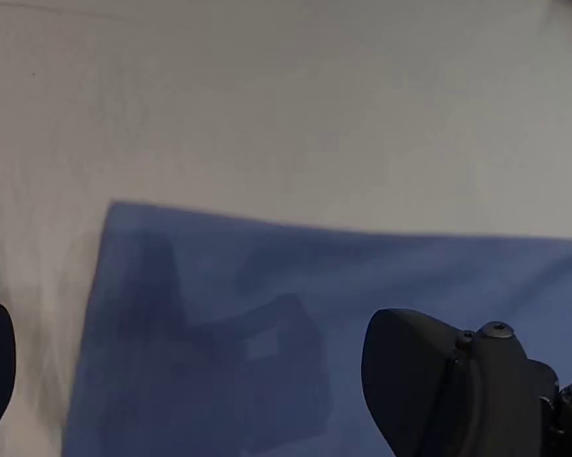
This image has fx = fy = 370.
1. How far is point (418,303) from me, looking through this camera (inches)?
7.7in
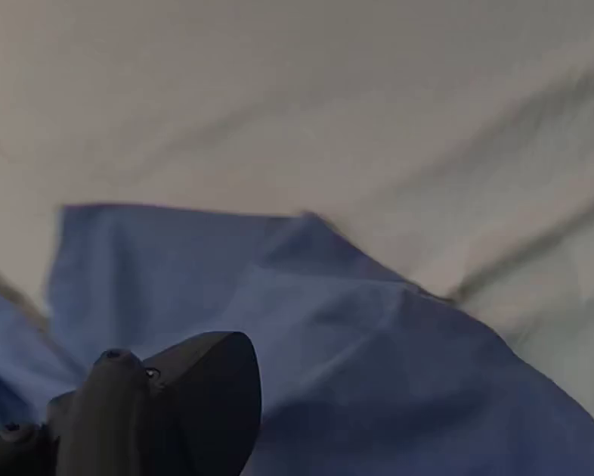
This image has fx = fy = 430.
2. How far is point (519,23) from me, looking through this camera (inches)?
8.3in
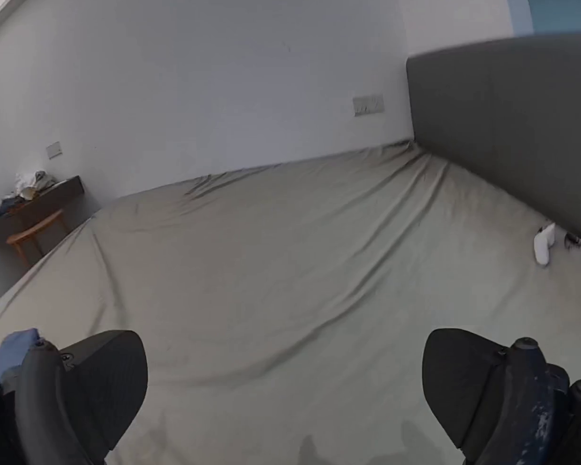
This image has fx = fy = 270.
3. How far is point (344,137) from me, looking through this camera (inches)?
56.0in
